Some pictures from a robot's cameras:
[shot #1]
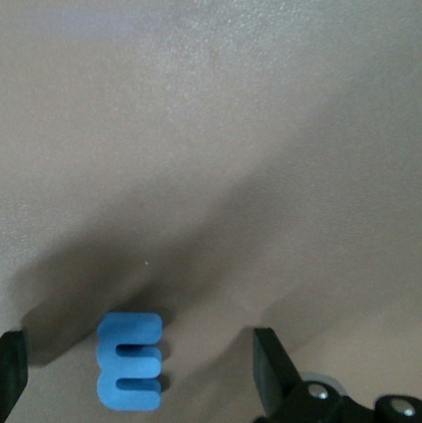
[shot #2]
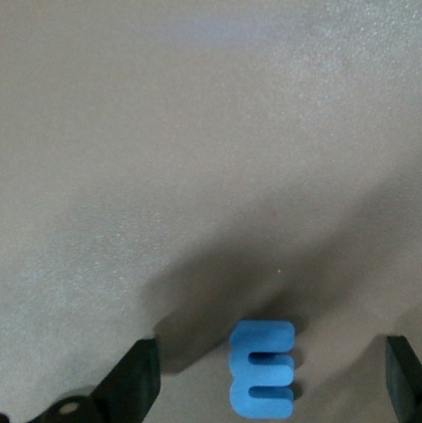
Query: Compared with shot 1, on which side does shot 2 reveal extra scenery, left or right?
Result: left
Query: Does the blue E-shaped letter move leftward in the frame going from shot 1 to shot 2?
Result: no
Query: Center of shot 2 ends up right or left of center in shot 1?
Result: left
